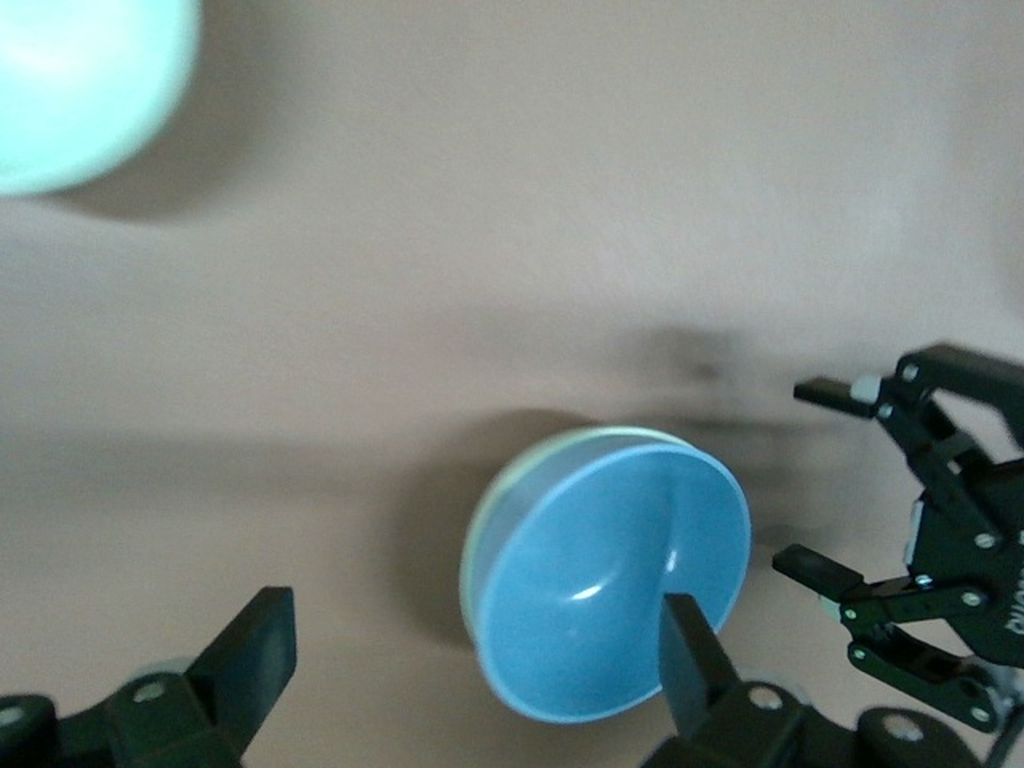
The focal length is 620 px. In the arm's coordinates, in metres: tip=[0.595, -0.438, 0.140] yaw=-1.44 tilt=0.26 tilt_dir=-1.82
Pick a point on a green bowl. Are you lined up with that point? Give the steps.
Green bowl: at (474, 552)
Spot straight below the gripper: (425, 470)
Gap right in the image ≈ 0.013 m
Gap up in the image ≈ -0.019 m
Image right, in the arm's axes = (cos(yaw), sin(yaw)) = (cos(-1.44), sin(-1.44)) = (0.130, -0.991)
Image up, in the arm's axes = (-sin(yaw), cos(yaw)) = (0.991, 0.130)
Move = gap right × image right + gap up × image up = 0.013 × (0.130, -0.991) + (-0.019) × (0.991, 0.130) = (-0.017, -0.015) m
Target = tip + move = (0.595, -0.438) + (-0.017, -0.015) = (0.578, -0.453) m
Distance to move = √((-0.017)² + (-0.015)²) = 0.023 m
Lined up (within 0.02 m)? 0.023 ≥ 0.02, so no
